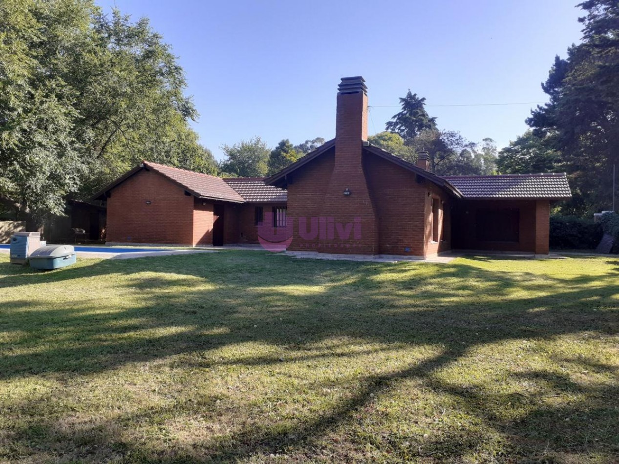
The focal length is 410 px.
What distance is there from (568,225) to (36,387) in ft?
90.4

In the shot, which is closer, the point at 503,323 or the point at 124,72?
the point at 503,323

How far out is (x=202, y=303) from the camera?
7715 mm

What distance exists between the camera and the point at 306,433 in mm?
3096

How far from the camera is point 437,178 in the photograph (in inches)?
562

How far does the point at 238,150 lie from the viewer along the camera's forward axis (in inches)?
2261

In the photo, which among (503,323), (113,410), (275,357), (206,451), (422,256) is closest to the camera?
(206,451)

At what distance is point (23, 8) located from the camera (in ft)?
63.2

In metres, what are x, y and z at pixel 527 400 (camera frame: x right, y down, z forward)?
(1.94, 1.50, 3.68)

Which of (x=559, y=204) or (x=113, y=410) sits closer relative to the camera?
(x=113, y=410)

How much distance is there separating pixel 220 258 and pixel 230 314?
7.42 metres

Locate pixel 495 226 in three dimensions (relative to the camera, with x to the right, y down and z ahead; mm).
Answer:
(9531, -288, 21281)

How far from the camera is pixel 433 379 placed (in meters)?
4.16

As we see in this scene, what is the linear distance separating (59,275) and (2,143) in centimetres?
956

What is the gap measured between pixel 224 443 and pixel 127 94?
2684 cm

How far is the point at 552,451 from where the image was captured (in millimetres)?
2875

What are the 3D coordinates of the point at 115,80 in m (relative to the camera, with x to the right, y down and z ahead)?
(-11.87, -9.28, 25.36)

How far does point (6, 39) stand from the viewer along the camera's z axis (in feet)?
59.7

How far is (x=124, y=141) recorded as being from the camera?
1151 inches

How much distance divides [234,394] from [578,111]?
36.1m

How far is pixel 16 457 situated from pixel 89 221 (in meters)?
26.7

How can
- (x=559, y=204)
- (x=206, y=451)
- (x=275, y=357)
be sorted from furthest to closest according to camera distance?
(x=559, y=204) → (x=275, y=357) → (x=206, y=451)

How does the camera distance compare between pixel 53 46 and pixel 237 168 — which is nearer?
pixel 53 46
